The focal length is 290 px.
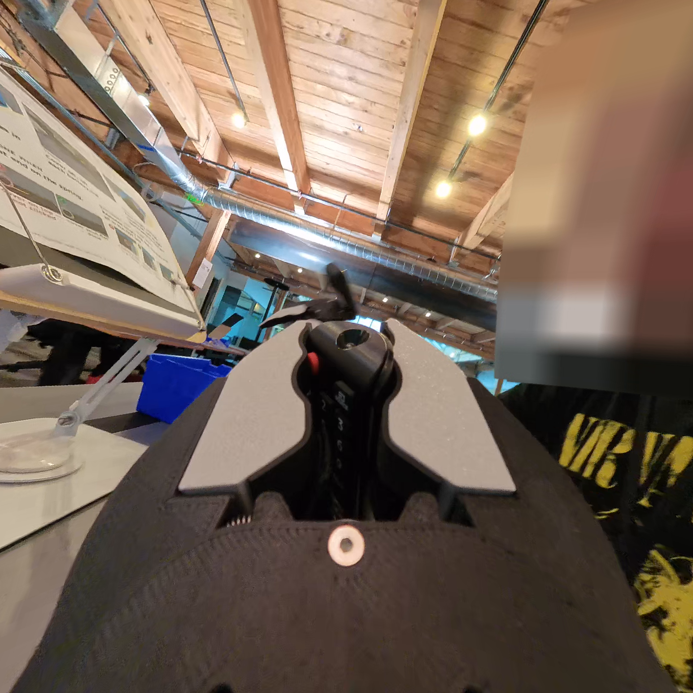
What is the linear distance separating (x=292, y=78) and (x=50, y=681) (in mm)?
3816

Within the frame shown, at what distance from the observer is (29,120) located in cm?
26.4

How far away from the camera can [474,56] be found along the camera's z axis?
2127 millimetres

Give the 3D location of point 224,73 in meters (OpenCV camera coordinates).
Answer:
(-1.253, -2.812, 2.991)

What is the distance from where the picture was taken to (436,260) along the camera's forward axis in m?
4.568

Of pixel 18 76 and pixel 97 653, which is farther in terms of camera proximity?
pixel 18 76

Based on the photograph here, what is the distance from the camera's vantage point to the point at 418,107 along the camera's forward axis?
264.8 cm

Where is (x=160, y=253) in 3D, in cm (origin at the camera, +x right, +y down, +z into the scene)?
(-25.8, -12.9, 40.3)

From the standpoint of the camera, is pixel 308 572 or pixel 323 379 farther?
pixel 323 379

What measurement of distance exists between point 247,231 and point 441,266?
318.0 centimetres

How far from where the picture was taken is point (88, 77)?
8.281 feet

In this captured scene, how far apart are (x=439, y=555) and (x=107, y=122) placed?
5915 mm

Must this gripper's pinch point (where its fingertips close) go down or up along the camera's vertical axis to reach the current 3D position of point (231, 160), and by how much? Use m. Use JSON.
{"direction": "up", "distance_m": 2.775}

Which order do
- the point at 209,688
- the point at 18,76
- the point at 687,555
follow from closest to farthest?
the point at 209,688 < the point at 687,555 < the point at 18,76

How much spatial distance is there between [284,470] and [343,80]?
3.548 meters

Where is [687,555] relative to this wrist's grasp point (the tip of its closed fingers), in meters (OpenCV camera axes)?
(0.259, 0.169, 0.079)

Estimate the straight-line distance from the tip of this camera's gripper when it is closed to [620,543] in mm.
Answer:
322

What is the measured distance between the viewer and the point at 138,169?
4.590 m

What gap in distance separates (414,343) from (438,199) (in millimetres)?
4236

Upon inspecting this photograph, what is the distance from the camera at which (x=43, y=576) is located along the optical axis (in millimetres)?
181

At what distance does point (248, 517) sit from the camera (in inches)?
2.56

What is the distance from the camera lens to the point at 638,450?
0.274 m

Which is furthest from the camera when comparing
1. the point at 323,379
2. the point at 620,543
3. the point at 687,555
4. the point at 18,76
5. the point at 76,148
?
the point at 18,76

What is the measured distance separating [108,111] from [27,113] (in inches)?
157.20

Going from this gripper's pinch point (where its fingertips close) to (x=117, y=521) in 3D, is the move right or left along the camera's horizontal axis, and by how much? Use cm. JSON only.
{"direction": "left", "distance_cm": 4.5}

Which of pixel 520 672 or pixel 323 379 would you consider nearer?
pixel 520 672

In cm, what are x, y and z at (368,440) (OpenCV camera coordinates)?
(0.8, 3.3, 10.1)
